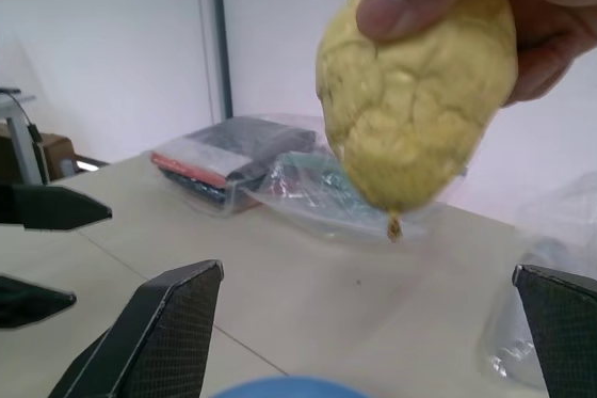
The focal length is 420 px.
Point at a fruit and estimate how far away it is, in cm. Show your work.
Location: (418, 97)
Endpoints: (324, 116), (493, 116)
Apparent size = 493 − 324 = 169 px
Actual size ≈ 5.2 cm
Distance = focal length × actual size ÷ apparent size = 420 × 5.2 ÷ 169 = 12.9 cm
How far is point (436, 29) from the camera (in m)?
0.114
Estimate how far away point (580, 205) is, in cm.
44.6
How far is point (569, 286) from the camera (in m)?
0.082
